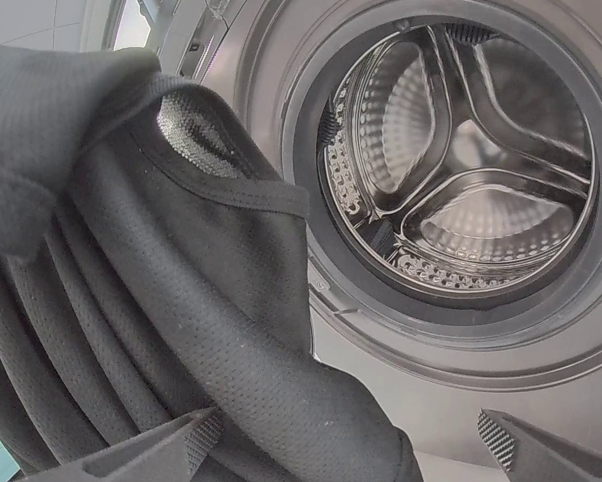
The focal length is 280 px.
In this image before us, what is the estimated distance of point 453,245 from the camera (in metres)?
0.504

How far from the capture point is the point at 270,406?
0.070m

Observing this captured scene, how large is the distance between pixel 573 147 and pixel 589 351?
0.332 meters

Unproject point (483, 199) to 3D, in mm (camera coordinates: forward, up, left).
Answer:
(424, 82, -319)

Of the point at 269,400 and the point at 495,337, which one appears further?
the point at 495,337

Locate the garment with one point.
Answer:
[184,292]

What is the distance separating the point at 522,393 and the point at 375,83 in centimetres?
55.9

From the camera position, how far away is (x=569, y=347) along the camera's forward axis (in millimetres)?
169

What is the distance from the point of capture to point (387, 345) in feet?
1.100

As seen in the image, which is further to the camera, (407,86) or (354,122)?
(354,122)

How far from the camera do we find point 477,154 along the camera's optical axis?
39.5cm

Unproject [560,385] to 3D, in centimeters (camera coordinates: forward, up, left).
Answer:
(17.4, -13.8, -25.5)

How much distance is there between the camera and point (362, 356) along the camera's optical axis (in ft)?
1.205

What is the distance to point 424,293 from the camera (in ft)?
1.058

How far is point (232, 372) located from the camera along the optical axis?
7.2 centimetres

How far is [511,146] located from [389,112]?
0.766 ft

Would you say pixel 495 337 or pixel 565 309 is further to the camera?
pixel 495 337

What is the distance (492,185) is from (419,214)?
16.1cm
